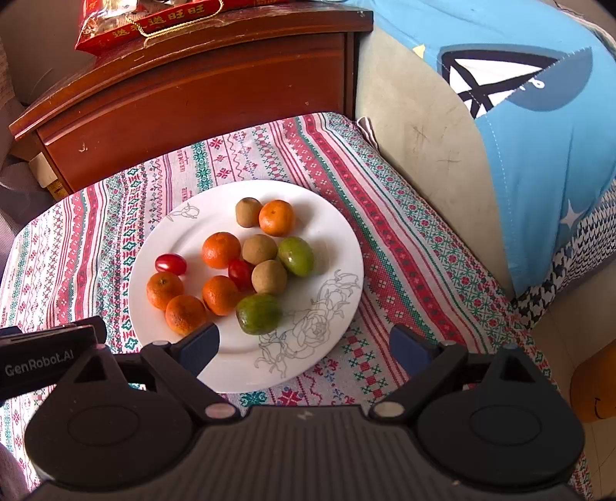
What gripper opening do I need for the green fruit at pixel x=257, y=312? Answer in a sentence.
In reality, the green fruit at pixel x=257, y=312 is 3.0 centimeters wide.
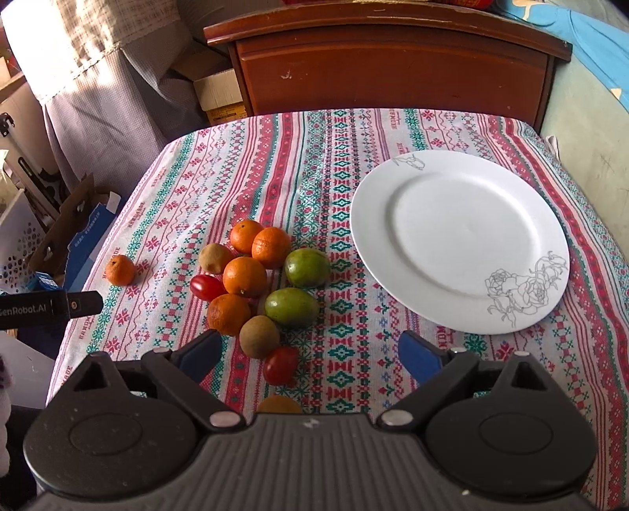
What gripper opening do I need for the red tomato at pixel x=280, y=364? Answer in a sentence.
In reality, the red tomato at pixel x=280, y=364 is 2.1 centimeters wide.
